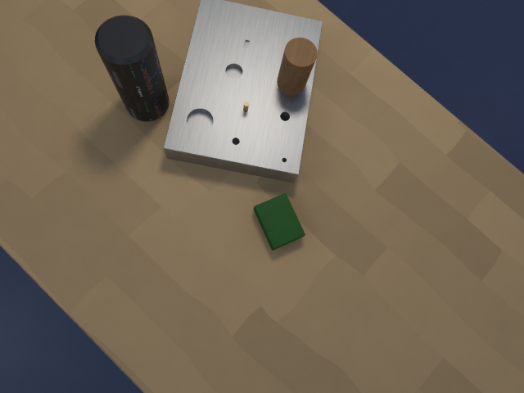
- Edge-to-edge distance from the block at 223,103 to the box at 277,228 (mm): 19
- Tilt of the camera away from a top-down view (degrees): 15
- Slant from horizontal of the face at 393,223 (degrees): 0
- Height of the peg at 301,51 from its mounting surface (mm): 63
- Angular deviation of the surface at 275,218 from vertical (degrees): 90
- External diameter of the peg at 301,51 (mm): 35
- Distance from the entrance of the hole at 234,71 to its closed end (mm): 9
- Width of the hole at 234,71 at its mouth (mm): 21
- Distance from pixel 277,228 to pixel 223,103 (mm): 159
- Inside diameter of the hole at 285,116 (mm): 12
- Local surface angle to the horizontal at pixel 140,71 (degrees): 90
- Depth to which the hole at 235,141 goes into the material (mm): 17
